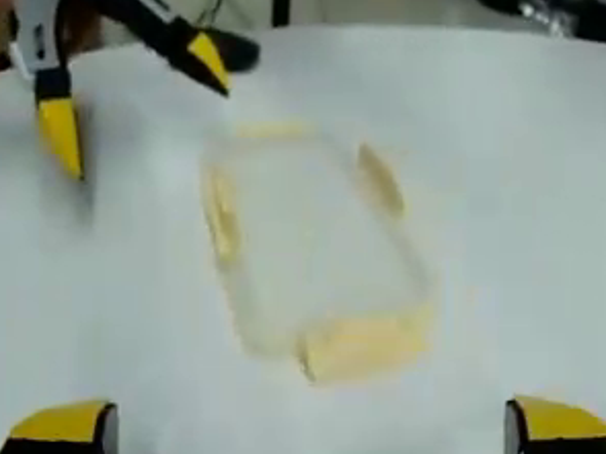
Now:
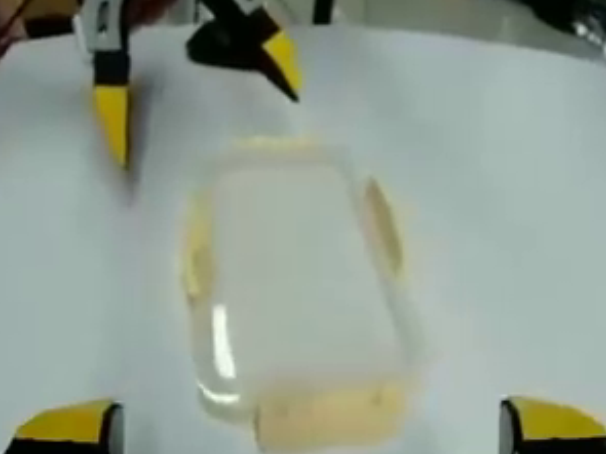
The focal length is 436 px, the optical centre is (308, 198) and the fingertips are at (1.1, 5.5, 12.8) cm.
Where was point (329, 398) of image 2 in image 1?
[363, 323]
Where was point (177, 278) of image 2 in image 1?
[203, 242]
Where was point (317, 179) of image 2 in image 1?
[310, 155]
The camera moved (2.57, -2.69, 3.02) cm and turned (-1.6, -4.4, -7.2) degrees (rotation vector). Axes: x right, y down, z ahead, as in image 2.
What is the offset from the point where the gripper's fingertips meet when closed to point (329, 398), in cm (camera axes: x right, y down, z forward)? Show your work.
Match in image 1: (363, 323)
Lens distortion: too large to triangulate
Depth ≈ 17.6 cm
Right of the camera ≈ 0.9 cm
Down from the camera ≈ 8.7 cm
Offset = (right, down, depth) − fingertips = (0.9, 8.7, 17.6) − (1.1, 5.5, 12.8) = (-0.2, 3.2, 4.8) cm
Between the fingers? no
